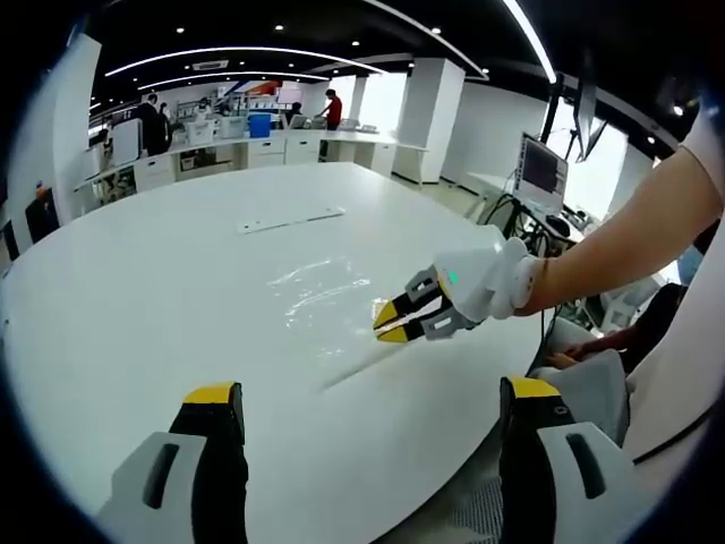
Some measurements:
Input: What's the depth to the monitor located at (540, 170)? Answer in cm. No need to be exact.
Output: 67 cm
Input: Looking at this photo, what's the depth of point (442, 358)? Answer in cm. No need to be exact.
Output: 32 cm
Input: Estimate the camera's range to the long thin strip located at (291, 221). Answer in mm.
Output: 566 mm
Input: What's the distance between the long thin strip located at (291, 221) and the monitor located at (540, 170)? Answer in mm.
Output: 874 mm
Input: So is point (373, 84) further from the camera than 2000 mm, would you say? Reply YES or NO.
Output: YES
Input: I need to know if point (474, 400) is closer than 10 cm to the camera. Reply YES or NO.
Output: NO
